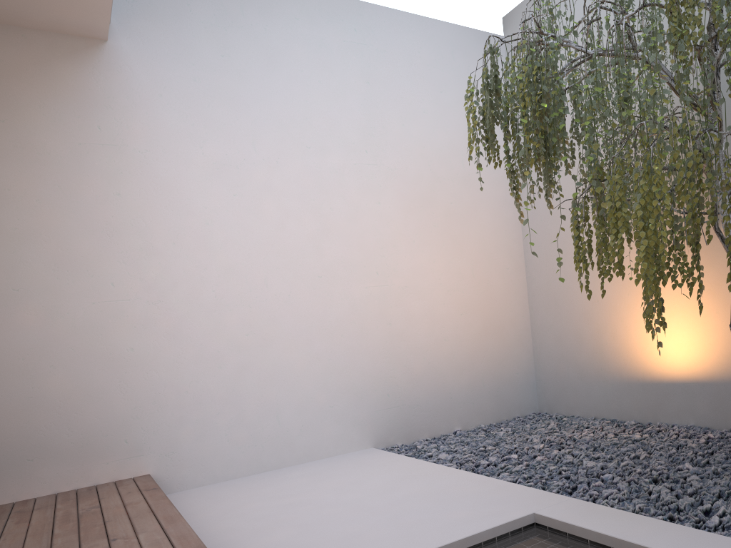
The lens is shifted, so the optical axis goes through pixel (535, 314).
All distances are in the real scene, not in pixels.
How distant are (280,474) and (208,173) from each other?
1.90 metres

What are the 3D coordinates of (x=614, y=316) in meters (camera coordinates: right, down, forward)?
(0.57, 0.01, 4.31)

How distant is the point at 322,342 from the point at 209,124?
1519 mm

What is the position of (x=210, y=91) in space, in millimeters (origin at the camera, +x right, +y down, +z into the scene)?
(-2021, -1374, 3700)

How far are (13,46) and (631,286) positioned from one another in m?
3.77

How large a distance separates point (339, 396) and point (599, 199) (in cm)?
245

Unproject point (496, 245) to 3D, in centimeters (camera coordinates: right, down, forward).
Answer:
(-32, -57, 493)

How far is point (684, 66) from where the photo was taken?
84.1 inches

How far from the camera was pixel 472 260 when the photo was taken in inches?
188

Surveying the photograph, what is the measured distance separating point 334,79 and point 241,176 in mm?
974

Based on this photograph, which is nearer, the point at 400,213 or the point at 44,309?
the point at 44,309

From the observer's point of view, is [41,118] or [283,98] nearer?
[41,118]

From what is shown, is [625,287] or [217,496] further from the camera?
[625,287]

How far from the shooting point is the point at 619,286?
4255 millimetres

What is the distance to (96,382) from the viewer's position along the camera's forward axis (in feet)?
10.7

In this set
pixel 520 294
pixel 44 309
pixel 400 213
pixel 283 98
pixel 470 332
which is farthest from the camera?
pixel 520 294

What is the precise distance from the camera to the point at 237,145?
12.4ft

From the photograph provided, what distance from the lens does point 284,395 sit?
3850 mm

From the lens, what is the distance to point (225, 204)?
3.71 m

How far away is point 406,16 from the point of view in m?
4.56

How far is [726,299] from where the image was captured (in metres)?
3.57

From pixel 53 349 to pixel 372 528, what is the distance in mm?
2146

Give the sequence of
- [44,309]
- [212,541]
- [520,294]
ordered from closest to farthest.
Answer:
[212,541] → [44,309] → [520,294]
